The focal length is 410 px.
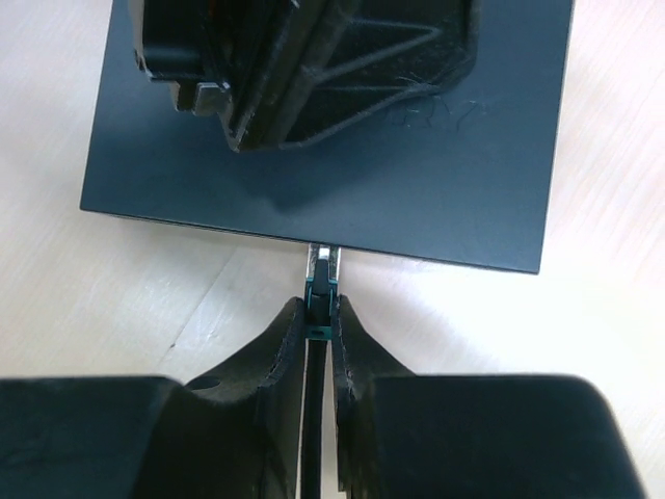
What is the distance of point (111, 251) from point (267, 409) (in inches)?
5.16

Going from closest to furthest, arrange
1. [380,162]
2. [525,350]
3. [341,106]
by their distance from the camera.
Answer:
1. [341,106]
2. [380,162]
3. [525,350]

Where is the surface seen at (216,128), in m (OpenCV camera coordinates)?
(-0.040, -0.042, 0.140)

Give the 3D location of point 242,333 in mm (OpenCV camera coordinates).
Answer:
(-36, 32, 162)

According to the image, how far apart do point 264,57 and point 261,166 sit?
7.2 centimetres

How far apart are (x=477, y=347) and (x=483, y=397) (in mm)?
137

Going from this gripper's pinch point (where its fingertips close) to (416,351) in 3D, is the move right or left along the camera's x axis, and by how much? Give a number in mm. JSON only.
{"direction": "right", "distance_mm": 37}

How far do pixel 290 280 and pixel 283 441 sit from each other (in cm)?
8.7

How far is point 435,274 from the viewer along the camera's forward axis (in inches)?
6.39

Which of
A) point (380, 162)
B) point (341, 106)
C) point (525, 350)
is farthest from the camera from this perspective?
point (525, 350)

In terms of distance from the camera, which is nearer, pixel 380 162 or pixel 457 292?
pixel 380 162

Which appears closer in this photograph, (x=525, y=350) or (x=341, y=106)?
(x=341, y=106)

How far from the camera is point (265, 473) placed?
67 mm

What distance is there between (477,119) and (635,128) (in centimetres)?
8.0

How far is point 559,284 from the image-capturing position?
16.2cm

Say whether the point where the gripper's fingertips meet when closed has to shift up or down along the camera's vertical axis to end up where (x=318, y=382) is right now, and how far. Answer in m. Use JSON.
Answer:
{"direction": "down", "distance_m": 0.023}

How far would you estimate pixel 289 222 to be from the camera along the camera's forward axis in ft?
0.458

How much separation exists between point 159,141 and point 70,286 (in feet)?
0.239

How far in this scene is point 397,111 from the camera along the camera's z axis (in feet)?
0.446

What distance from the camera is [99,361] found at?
0.162m

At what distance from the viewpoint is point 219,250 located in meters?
0.163

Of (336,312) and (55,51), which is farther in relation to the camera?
(55,51)

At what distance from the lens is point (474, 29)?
0.101 metres

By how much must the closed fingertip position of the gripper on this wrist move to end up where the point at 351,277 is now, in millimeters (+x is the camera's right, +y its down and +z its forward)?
(12, -9, 14)

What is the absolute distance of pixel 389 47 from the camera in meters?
0.095

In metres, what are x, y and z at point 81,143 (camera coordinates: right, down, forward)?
(-0.103, -0.044, 0.165)

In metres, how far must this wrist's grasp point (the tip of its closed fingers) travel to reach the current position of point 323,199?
0.039
